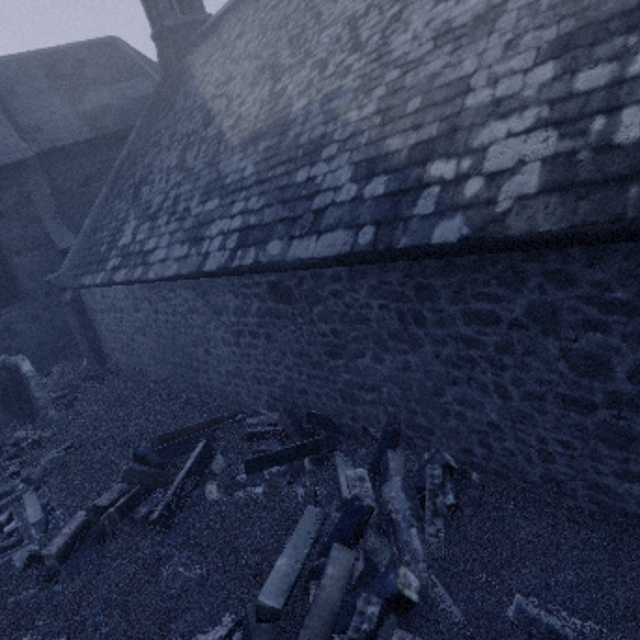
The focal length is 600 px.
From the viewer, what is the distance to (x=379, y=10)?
7.89 metres

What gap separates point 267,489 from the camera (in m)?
8.08

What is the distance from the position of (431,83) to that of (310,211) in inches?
82.3

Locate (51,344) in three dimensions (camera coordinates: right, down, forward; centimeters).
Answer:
(-884, 69, 1946)

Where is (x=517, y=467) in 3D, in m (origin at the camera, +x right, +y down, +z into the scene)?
(1.83, 1.31, 6.04)

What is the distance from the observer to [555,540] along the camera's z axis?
541cm

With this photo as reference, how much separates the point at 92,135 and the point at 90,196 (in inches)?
85.3

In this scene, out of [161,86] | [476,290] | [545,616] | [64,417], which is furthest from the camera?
[161,86]

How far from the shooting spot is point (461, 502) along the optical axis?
6.21 metres

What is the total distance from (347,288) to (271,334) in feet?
7.56

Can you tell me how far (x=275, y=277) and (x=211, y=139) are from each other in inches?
205

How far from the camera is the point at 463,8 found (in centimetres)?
621

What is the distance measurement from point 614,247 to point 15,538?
9125 millimetres

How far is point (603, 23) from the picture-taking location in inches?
180

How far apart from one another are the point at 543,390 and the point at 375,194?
8.09 feet

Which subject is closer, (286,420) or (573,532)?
(573,532)

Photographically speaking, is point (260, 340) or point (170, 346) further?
point (170, 346)

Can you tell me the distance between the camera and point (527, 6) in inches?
211

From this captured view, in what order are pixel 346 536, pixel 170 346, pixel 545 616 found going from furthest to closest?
pixel 170 346 > pixel 346 536 > pixel 545 616

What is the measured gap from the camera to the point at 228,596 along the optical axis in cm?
620

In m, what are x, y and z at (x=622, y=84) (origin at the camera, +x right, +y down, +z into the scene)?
(2.18, -1.72, 4.23)

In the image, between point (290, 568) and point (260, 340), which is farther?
point (260, 340)

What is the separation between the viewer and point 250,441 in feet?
29.6
